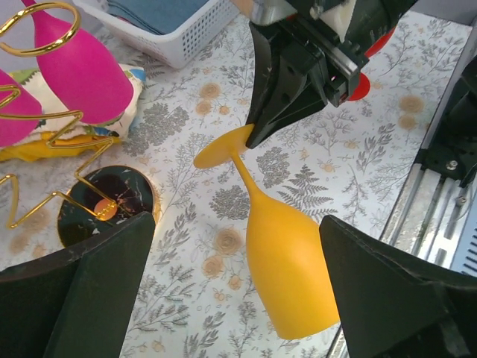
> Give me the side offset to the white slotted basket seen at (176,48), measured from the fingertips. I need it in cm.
left: 10.6 centimetres
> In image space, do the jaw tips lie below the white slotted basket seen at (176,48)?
yes
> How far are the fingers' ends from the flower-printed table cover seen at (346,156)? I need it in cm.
36.2 centimetres
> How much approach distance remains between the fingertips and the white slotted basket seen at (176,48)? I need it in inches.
16.5 inches
